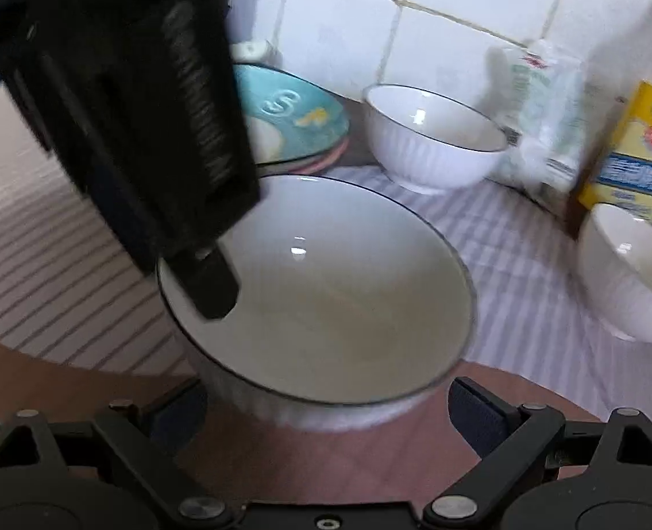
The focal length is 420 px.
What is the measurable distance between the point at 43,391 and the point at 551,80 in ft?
1.45

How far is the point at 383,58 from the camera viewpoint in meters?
0.43

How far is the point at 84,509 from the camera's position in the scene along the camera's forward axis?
48mm

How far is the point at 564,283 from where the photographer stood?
0.28 metres

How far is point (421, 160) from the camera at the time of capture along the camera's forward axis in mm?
288

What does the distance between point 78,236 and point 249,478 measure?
180 millimetres

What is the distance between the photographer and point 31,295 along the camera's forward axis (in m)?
0.19

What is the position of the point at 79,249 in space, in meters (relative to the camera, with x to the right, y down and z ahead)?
(-0.148, -0.011, 0.223)

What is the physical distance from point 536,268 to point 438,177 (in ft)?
0.33

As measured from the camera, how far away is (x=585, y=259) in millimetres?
255

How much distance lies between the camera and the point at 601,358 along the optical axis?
23.3 cm

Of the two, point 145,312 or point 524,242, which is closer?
point 145,312

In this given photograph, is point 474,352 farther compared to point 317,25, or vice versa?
point 317,25

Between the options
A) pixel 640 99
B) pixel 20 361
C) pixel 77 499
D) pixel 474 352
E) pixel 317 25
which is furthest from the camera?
pixel 317 25

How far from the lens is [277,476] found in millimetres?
152

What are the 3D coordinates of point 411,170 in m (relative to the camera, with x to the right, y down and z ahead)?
(0.062, -0.070, 0.302)

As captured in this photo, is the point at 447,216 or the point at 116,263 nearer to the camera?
the point at 116,263

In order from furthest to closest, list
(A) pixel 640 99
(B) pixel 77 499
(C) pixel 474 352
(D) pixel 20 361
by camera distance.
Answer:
(A) pixel 640 99
(C) pixel 474 352
(D) pixel 20 361
(B) pixel 77 499

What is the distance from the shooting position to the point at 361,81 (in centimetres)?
45.5

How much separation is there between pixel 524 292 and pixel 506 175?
5.68 inches

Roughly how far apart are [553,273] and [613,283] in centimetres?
6.5

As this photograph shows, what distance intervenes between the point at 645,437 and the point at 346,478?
0.394ft

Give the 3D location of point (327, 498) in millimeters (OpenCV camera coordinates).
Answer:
(1, 91, 148)
